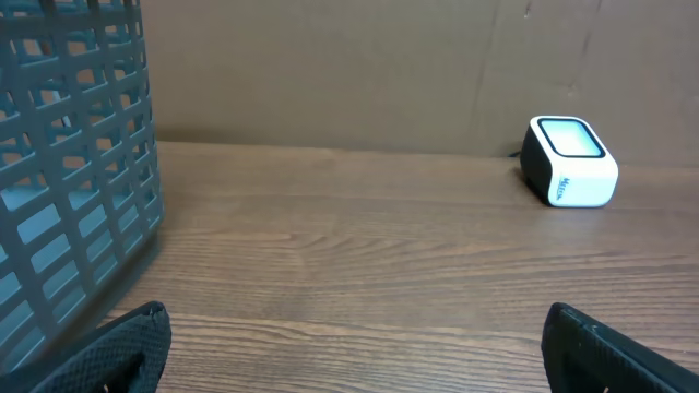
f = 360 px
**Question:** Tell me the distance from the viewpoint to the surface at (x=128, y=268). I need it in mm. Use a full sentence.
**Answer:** The surface at (x=128, y=268) has a depth from the camera of 339 mm.

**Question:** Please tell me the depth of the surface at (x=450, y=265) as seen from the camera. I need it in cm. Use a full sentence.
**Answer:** Relative to the camera, the surface at (x=450, y=265) sits at a depth of 36.8 cm.

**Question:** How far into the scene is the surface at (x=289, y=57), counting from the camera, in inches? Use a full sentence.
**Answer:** The distance between the lens and the surface at (x=289, y=57) is 22.1 in.

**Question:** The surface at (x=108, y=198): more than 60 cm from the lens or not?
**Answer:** No.

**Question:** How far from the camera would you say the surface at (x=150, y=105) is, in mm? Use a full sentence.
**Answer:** From where the picture was taken, the surface at (x=150, y=105) is about 307 mm away.

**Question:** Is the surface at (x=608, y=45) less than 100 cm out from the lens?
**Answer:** Yes.

